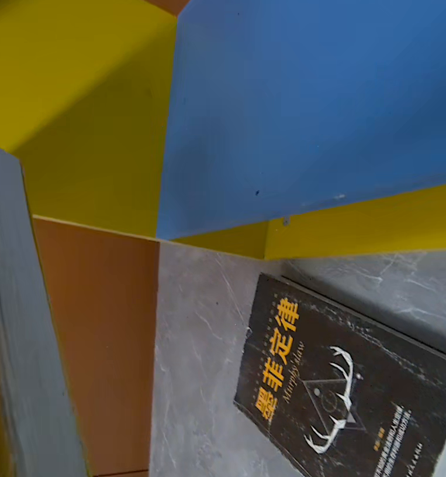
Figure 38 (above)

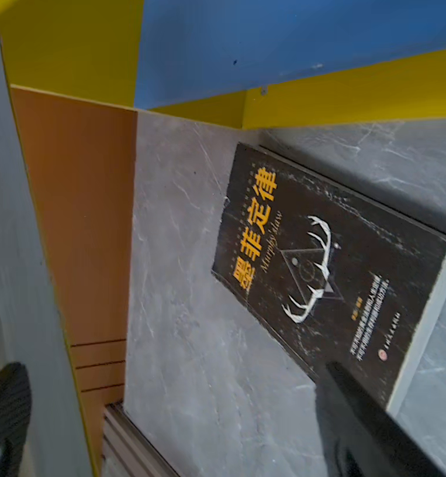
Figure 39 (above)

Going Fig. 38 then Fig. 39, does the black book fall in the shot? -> No
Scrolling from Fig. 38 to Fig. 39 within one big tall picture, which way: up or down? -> Down
